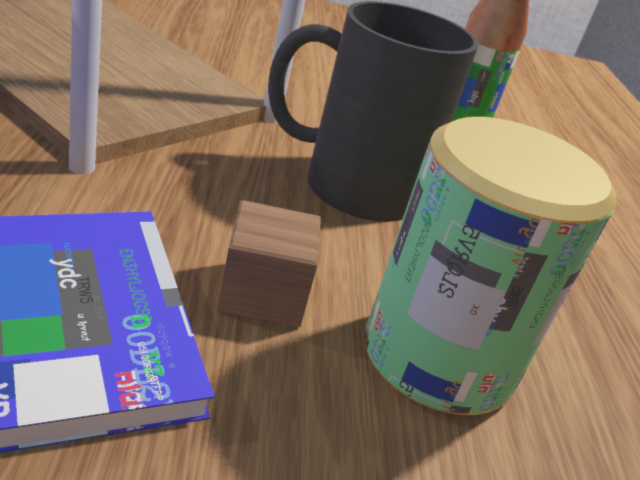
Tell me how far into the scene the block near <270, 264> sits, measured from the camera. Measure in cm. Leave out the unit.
30
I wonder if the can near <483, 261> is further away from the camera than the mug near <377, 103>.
No.
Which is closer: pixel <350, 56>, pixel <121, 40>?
pixel <350, 56>
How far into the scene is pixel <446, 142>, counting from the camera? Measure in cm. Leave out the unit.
26
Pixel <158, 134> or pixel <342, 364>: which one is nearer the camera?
pixel <342, 364>
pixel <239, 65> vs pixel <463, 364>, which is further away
pixel <239, 65>
